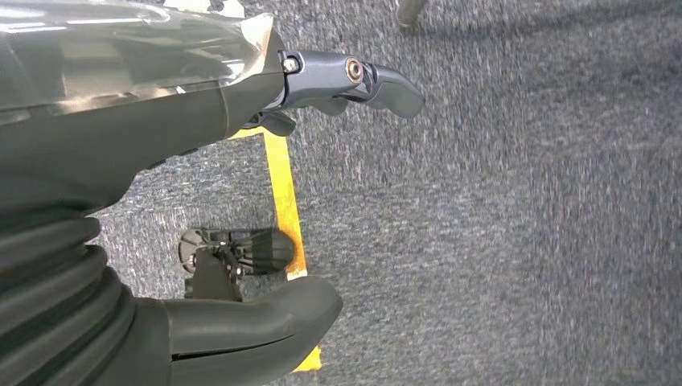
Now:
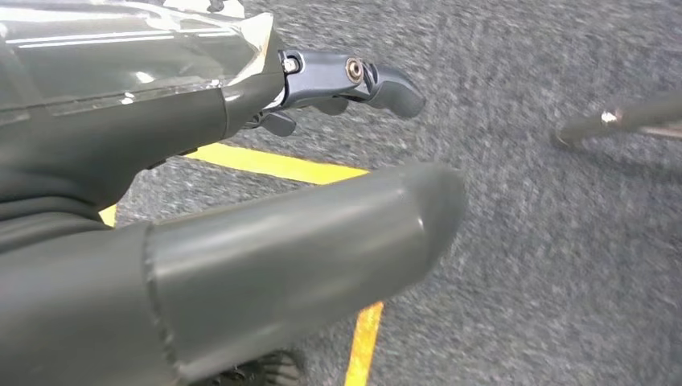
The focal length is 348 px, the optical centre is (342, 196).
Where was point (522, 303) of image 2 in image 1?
[425, 190]
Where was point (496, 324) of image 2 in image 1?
[408, 216]
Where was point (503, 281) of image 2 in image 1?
[402, 176]
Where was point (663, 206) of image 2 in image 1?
[515, 61]
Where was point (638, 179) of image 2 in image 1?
[488, 41]
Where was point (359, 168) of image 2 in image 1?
hidden
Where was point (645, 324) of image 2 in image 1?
[533, 171]
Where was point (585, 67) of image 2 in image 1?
out of view
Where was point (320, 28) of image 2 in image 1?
out of view
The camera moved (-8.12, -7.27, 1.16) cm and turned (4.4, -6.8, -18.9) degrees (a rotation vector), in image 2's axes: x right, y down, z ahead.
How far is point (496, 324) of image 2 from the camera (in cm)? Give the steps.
In image 1: (408, 216)
Lens distortion: small
Without the rotation = (408, 216) rotated by (-4.4, 6.8, 18.9) degrees = (437, 272)
Parallax in x = 437 - 496 = -59 px
Pixels from centre = 437 - 342 = 95 px
Depth = (focal length * move right - pixels from centre * move ahead) / parallax = (348 * (-8.12) - 95 * 1.16) / (-59) = (-2825.76 - 110.2) / (-59) = -2935.96 / (-59) = 49.8 cm
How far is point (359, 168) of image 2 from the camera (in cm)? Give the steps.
In image 1: hidden, so can't triangulate
Depth ≈ 47.5 cm
